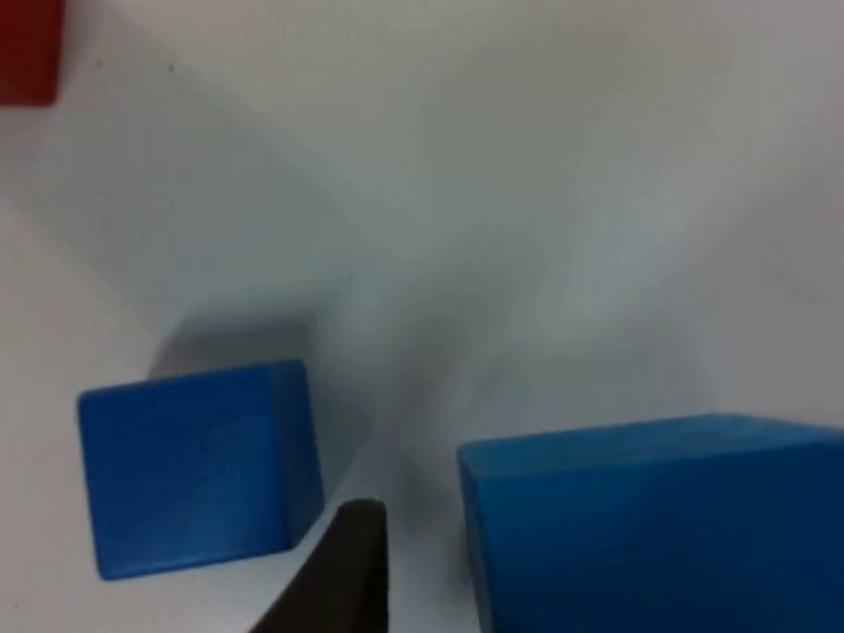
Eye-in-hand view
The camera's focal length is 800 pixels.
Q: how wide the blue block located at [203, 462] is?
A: 2.7 cm
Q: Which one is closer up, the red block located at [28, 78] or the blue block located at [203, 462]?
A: The blue block
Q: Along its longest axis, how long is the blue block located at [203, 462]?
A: 3.8 cm
